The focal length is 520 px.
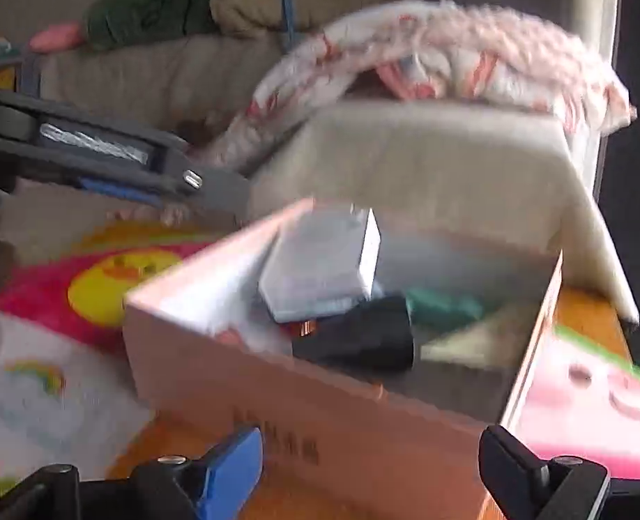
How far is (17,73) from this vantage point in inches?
51.14

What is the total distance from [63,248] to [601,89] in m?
0.729

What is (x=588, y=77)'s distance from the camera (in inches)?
18.21

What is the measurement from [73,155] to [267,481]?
0.172 metres

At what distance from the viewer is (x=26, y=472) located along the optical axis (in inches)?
8.99

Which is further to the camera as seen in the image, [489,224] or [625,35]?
[625,35]

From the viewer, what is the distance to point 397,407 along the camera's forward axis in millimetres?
185

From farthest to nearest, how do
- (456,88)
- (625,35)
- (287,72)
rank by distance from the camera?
(625,35)
(287,72)
(456,88)

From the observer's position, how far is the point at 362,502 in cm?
21.2

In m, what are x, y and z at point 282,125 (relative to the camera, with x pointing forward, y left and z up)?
(0.532, 0.041, 0.141)

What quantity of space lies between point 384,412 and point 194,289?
0.156 m

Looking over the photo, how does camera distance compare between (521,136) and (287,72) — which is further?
(287,72)

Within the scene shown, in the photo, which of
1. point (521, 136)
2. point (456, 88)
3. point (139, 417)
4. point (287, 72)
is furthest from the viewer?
point (287, 72)

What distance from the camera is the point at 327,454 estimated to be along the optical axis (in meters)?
0.211

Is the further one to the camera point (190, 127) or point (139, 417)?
point (190, 127)

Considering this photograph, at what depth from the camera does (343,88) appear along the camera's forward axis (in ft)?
1.676

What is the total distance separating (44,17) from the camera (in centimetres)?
147.1

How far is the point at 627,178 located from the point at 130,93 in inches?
45.57

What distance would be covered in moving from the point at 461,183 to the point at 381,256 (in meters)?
0.119

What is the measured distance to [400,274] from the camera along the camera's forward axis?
381 millimetres

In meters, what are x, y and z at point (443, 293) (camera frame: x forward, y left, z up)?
(0.364, -0.088, -0.024)

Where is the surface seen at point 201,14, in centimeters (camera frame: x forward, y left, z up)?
(109.2, 28.3, 57.2)

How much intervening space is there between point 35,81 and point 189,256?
48.95 inches
